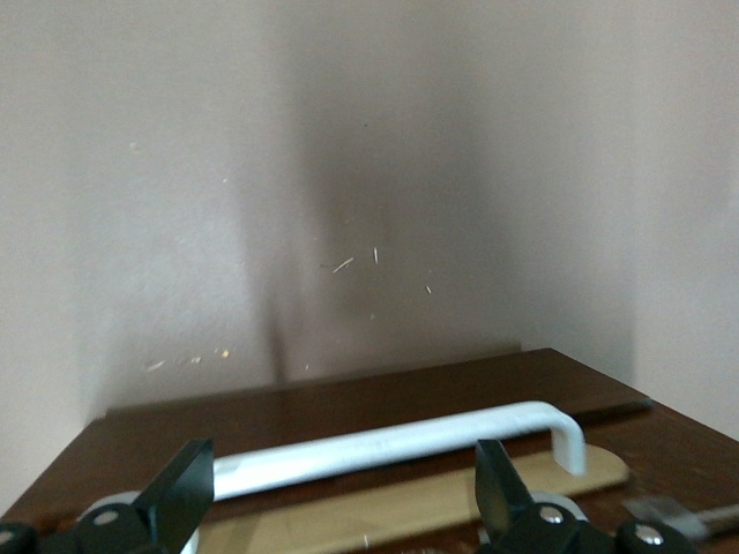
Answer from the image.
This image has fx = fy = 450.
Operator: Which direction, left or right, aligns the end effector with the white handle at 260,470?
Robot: left
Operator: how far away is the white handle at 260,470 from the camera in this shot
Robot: roughly 6.4 inches
